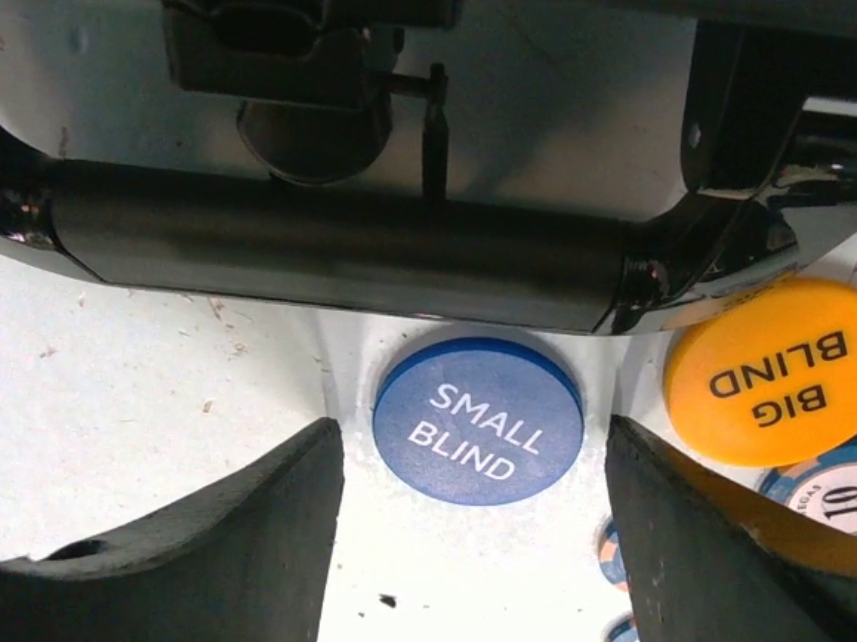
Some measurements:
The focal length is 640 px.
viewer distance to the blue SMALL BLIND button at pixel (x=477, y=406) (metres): 0.14
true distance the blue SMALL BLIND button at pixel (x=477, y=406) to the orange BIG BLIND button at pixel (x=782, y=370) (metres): 0.07
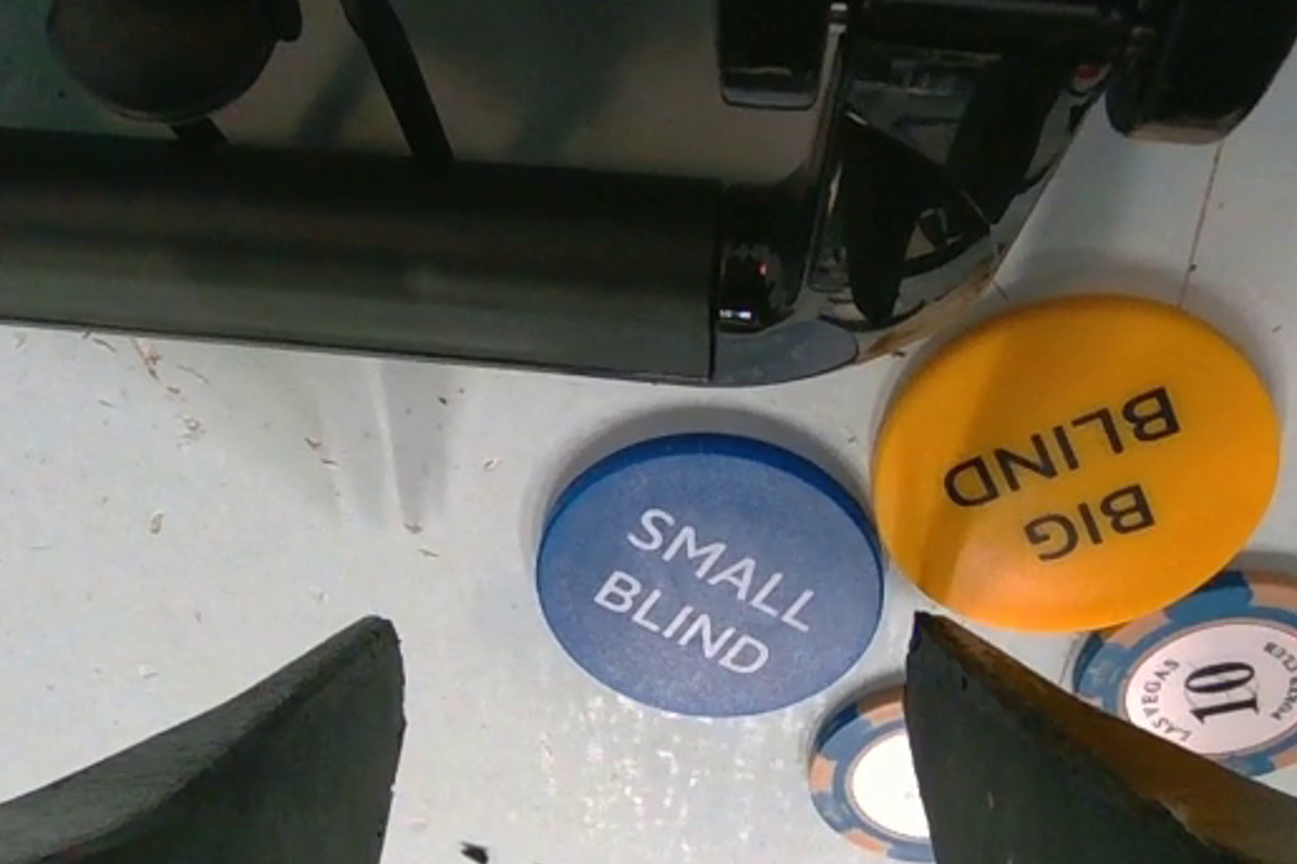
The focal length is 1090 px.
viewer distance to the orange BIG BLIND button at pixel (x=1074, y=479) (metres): 0.13
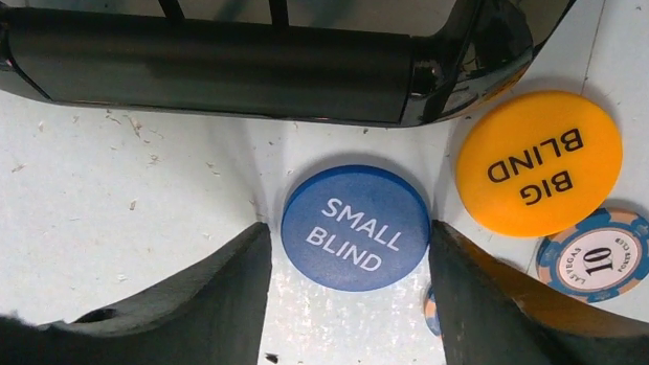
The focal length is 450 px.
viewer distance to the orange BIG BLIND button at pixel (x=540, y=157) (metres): 0.13
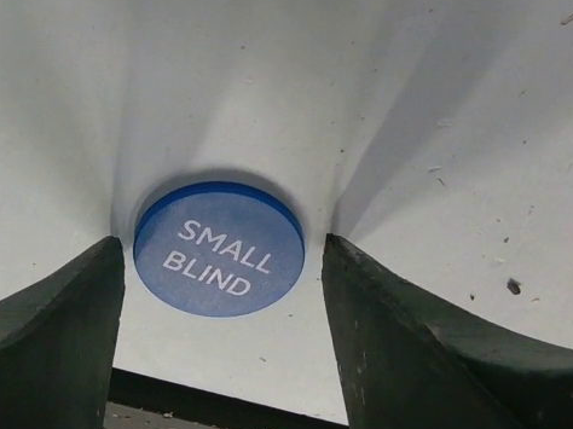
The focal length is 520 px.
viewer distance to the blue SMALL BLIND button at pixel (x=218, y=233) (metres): 0.14
